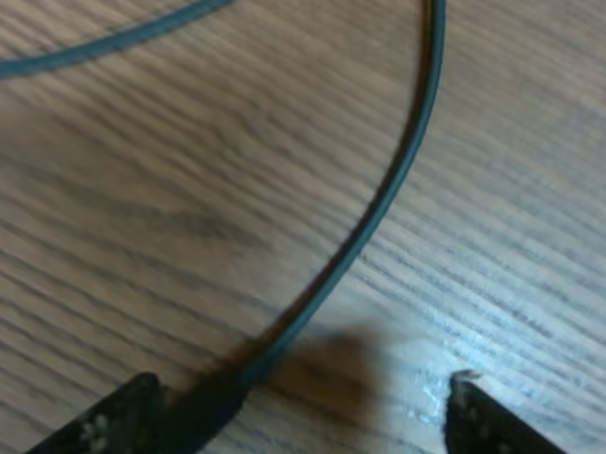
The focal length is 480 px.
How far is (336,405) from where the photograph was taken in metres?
0.12

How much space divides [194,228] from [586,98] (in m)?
0.12

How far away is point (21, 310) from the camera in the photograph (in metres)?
0.12

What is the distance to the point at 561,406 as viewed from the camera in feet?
0.41

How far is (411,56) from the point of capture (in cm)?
13.6

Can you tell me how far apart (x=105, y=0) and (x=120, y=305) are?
8.5cm

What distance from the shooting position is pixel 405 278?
128 millimetres

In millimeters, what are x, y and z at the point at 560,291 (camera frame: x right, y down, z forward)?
(71, 18, 129)

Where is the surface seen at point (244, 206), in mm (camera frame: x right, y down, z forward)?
(-16, -6, 129)

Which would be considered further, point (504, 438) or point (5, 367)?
point (5, 367)

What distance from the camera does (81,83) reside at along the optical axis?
0.13 metres

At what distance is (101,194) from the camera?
128 mm

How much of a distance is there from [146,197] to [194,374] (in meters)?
0.05

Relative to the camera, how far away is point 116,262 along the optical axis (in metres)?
0.13

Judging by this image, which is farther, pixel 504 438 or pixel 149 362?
pixel 149 362

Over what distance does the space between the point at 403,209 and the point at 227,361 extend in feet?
0.20

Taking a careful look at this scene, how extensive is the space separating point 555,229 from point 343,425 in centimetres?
7.9

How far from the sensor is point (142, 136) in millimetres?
130

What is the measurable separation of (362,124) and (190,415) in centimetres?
9.0

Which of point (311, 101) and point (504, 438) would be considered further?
point (311, 101)

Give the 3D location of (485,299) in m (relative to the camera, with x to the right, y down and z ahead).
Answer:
(0.050, 0.020, 0.128)
